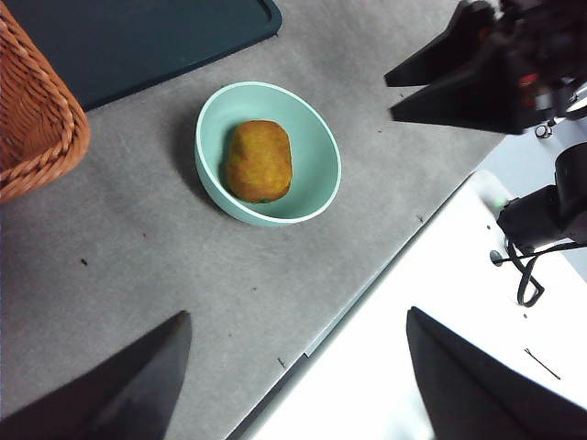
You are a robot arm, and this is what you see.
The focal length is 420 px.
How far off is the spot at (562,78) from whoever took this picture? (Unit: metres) 0.232 metres
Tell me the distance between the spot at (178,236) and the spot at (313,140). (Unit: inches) 5.6 inches
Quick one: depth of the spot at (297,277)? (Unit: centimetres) 35.4 centimetres
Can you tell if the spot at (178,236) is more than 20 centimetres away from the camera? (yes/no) Yes
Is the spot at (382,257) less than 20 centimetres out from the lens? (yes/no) No
